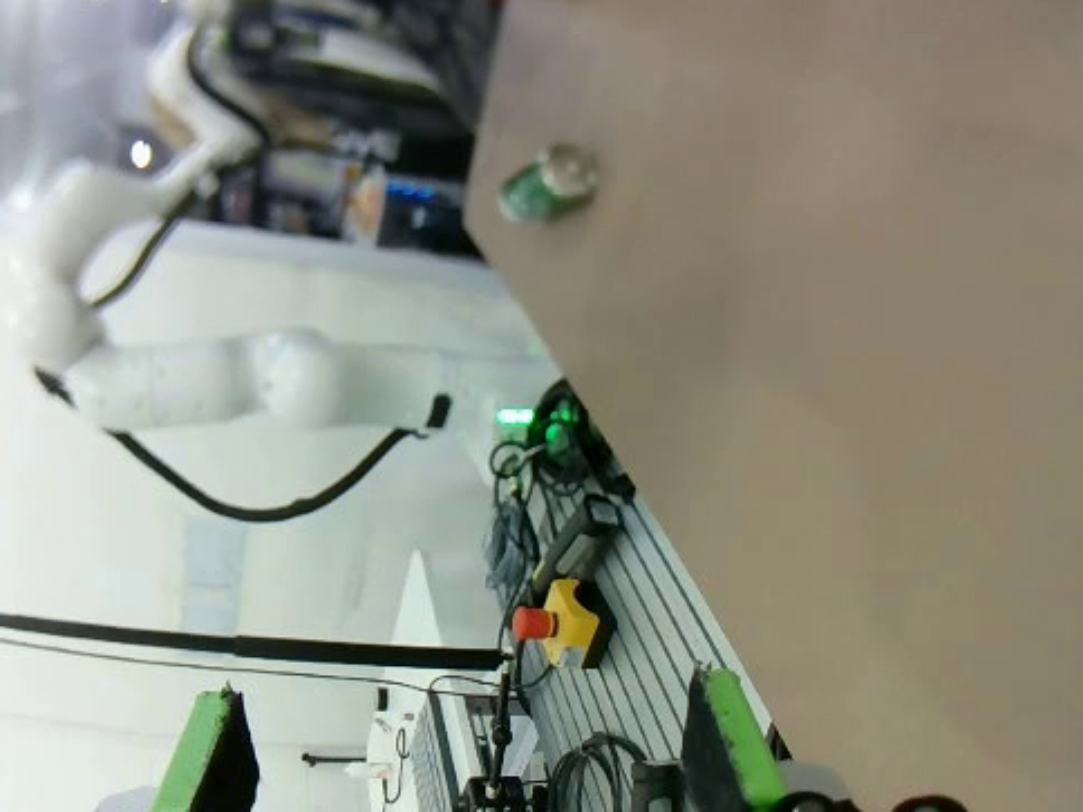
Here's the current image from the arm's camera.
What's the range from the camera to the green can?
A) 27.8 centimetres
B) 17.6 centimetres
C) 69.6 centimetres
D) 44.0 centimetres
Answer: C
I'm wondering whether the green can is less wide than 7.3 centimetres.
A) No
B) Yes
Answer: B
